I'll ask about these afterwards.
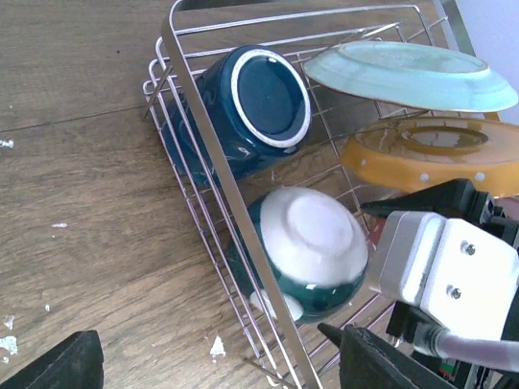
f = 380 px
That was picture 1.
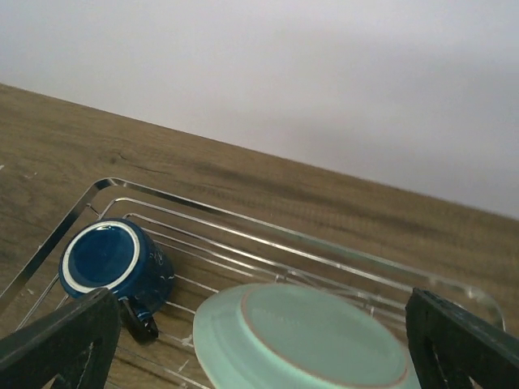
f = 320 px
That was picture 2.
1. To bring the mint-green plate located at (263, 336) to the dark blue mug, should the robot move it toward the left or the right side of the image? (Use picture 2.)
left
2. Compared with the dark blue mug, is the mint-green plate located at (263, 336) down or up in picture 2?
down
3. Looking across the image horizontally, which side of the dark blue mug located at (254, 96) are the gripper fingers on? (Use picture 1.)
left
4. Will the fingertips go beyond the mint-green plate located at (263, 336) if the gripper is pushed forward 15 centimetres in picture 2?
Yes
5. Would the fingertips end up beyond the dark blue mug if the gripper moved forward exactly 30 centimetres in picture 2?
Yes
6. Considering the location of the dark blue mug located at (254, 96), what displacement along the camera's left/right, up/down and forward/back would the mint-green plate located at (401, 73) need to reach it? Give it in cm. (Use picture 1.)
left: 12.9; down: 4.0; back: 6.4
